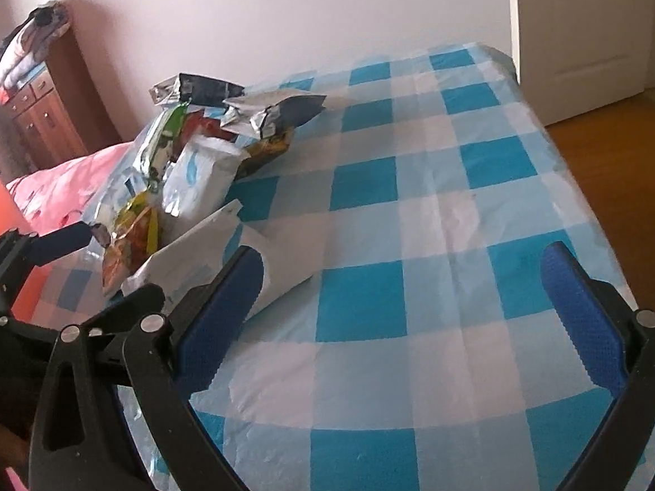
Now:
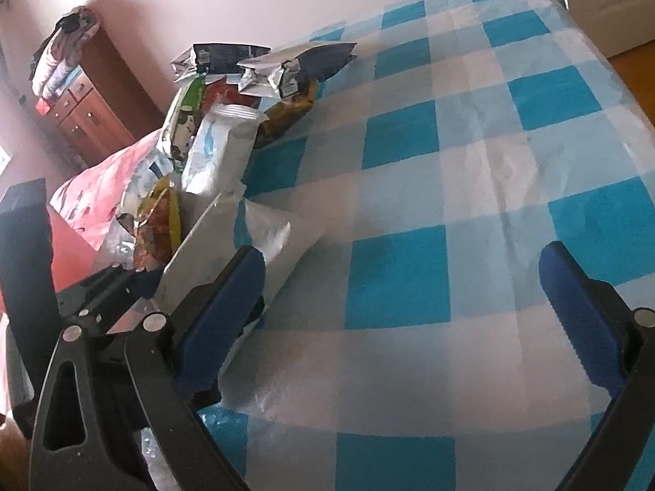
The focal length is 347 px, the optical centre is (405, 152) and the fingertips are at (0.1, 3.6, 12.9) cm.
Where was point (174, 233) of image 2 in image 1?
[150, 250]
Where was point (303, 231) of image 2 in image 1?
[276, 259]
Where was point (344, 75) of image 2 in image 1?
[314, 124]
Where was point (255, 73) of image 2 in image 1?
[238, 112]
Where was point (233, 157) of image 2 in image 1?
[216, 188]
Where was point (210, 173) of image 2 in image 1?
[192, 198]
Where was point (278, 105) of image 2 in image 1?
[255, 144]
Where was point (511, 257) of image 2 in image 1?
[457, 288]
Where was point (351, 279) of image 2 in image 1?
[321, 301]
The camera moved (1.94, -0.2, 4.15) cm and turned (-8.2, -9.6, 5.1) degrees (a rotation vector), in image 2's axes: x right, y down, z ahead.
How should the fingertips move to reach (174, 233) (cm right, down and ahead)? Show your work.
Match in image 1: (150, 250)
Lens distortion: too large to triangulate
Depth by eye ≈ 22.2 cm
Right of the camera ≈ -18.2 cm
Down from the camera ≈ 6.4 cm
Offset = (right, down, depth) - fingertips = (-18.2, 6.4, 22.2) - (0.1, 3.6, 12.9) = (-18.3, 2.8, 9.3) cm
If I closed now, would that point be between the fingertips? no
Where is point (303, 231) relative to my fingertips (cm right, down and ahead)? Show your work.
Match in image 1: (276, 259)
Lens distortion: too large to triangulate
Depth by eye ≈ 19.9 cm
Right of the camera ≈ -6.2 cm
Down from the camera ≈ 4.8 cm
Offset = (right, down, depth) - fingertips = (-6.2, 4.8, 19.9) - (0.1, 3.6, 12.9) = (-6.3, 1.2, 7.0) cm
If I closed now, would that point be between the fingertips? no
